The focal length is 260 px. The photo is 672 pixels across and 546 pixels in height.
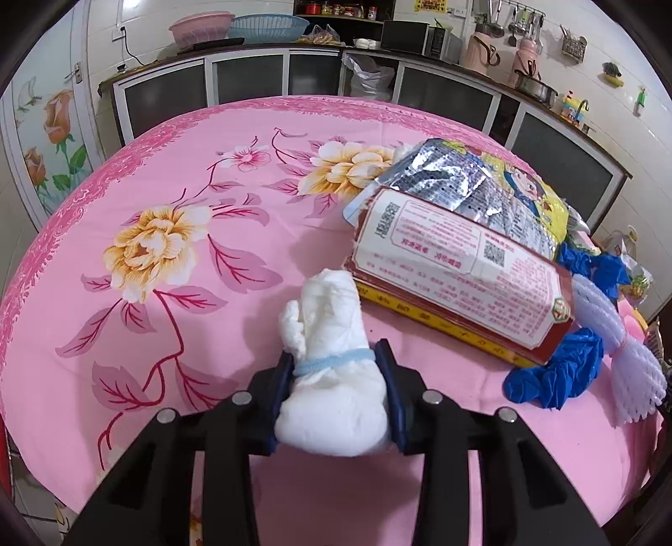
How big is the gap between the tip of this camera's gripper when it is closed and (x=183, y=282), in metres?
0.098

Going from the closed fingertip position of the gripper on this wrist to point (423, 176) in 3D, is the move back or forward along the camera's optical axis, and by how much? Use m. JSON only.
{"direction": "forward", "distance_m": 0.029}

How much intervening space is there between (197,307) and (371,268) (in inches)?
3.72

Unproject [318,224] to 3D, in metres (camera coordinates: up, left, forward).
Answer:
(0.043, 0.013, 0.179)

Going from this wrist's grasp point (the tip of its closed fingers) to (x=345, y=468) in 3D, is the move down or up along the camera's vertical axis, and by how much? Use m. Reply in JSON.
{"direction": "down", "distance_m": 0.039}

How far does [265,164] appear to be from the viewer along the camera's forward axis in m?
0.235

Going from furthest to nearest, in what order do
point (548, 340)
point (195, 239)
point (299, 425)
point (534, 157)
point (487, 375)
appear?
point (534, 157)
point (195, 239)
point (487, 375)
point (548, 340)
point (299, 425)

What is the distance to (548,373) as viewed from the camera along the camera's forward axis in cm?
10.0

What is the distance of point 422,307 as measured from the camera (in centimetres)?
11.4

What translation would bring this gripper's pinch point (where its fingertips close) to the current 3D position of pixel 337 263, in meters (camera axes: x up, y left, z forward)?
(0.048, -0.001, 0.026)

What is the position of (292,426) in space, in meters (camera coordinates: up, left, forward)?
(-0.042, 0.013, 0.068)

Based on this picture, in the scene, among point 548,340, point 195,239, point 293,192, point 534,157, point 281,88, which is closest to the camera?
point 548,340

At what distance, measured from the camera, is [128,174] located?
20.7 cm

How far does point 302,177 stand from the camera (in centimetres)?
22.2

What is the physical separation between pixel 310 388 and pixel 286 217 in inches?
5.29

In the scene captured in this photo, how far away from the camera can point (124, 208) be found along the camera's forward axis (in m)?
0.170

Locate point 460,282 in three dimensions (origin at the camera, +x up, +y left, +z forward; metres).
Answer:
(0.001, -0.053, 0.101)

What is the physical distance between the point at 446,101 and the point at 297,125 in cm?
121.9

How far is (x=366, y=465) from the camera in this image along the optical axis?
8.5 cm

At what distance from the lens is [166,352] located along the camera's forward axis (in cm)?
10.8

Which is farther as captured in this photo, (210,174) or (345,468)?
(210,174)

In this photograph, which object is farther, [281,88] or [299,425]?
[281,88]

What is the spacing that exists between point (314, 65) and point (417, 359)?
1769 millimetres

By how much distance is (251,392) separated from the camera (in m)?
0.080

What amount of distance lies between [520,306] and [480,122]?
4.545 feet

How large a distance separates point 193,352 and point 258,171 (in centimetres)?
18.4

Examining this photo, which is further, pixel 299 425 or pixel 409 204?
pixel 409 204
